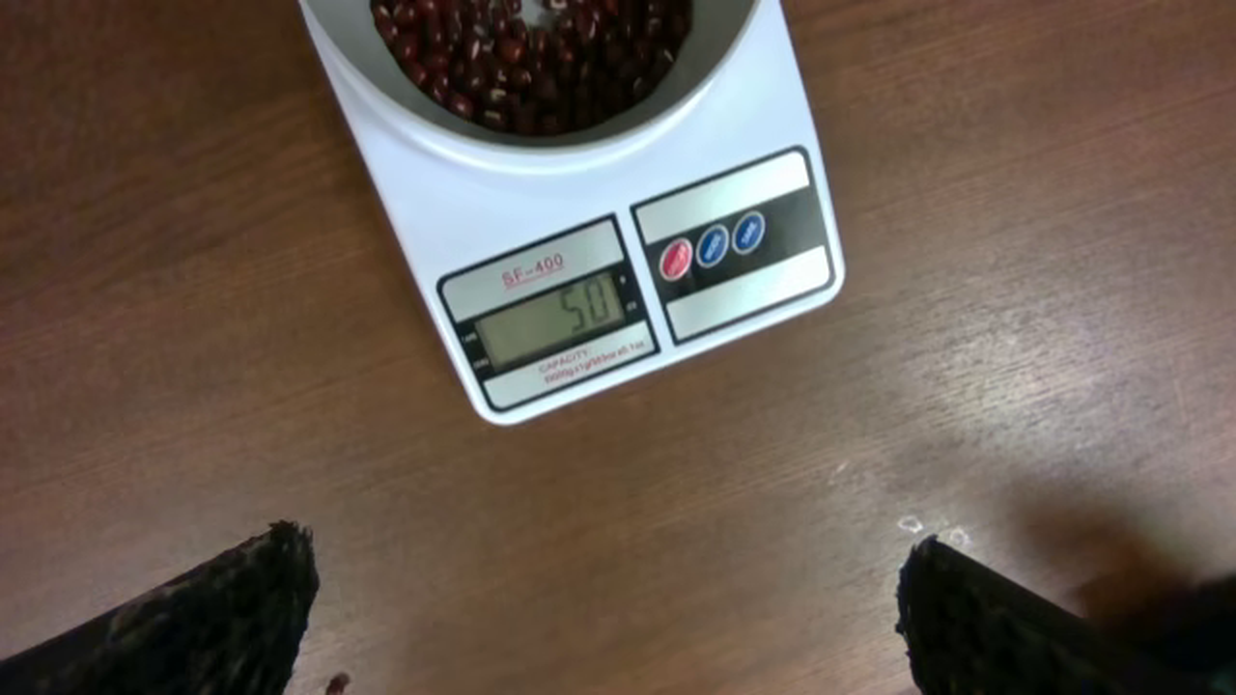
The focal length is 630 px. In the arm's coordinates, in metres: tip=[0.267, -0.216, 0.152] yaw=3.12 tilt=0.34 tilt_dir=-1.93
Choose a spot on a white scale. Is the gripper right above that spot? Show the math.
White scale: at (607, 257)
Going straight down, the gripper lands at: (573, 384)
Gap right in the image ≈ 0.012 m
Gap up in the image ≈ 0.047 m
Image right, in the arm's axes = (cos(yaw), sin(yaw)) = (cos(3.12), sin(3.12)) = (-1.000, 0.022)
Image up, in the arm's axes = (-sin(yaw), cos(yaw)) = (-0.022, -1.000)
Move = gap right · image right + gap up · image up = 0.012 · (-1.000, 0.022) + 0.047 · (-0.022, -1.000) = (-0.013, -0.047) m
Goal = tip + move = (0.267, -0.216) + (-0.013, -0.047) = (0.254, -0.263) m
Length of the move = √((-0.013)² + (-0.047)²) = 0.049 m
Lined up (within 0.02 m)? 0.049 ≥ 0.02, so no
